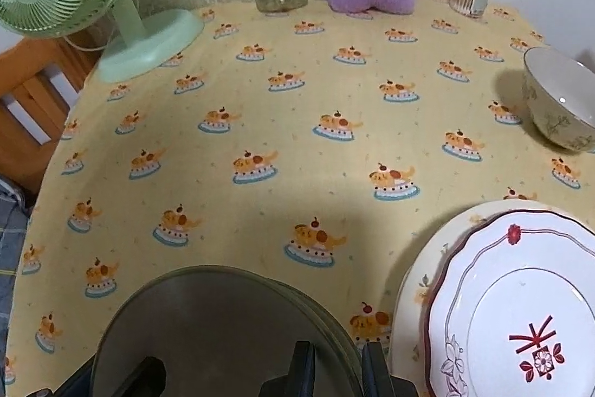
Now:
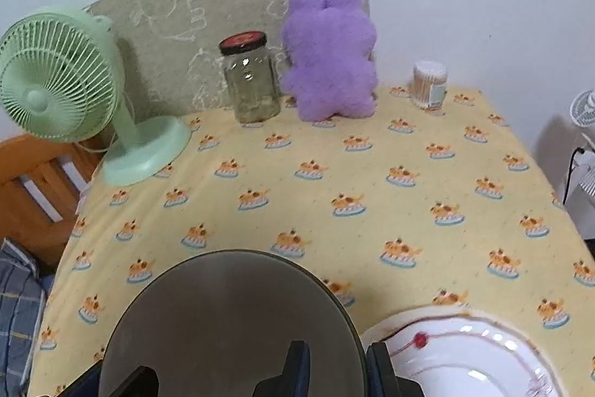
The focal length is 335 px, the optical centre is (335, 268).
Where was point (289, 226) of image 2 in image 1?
[333, 108]
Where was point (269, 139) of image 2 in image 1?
[299, 25]
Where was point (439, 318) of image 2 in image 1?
[530, 211]
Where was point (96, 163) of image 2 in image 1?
[89, 68]
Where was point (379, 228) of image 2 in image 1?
[436, 117]
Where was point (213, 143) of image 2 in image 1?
[231, 31]
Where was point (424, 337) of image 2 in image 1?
[518, 231]
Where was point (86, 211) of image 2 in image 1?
[78, 113]
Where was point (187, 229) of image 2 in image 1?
[205, 114]
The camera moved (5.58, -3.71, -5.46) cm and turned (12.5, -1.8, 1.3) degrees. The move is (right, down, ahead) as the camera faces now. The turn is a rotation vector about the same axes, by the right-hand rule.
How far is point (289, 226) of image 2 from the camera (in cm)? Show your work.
In image 1: (333, 108)
Lens distortion: too large to triangulate
Estimated depth ≈ 36.9 cm
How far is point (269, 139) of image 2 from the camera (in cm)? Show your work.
In image 1: (299, 25)
Lens distortion: too large to triangulate
Estimated depth ≈ 46.1 cm
